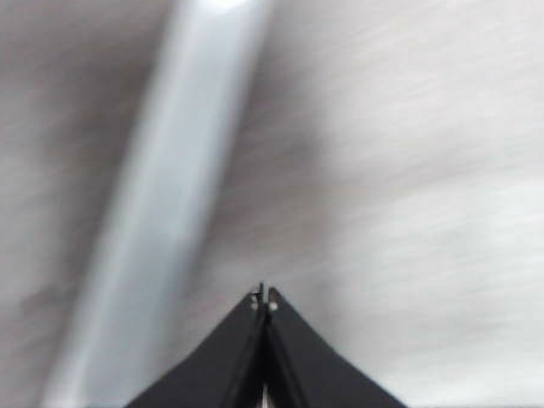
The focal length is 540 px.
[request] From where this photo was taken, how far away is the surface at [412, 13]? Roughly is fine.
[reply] ~7 inches.
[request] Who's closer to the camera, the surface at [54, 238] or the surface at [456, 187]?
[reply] The surface at [54, 238].
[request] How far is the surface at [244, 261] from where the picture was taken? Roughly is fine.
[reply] ~6 inches.
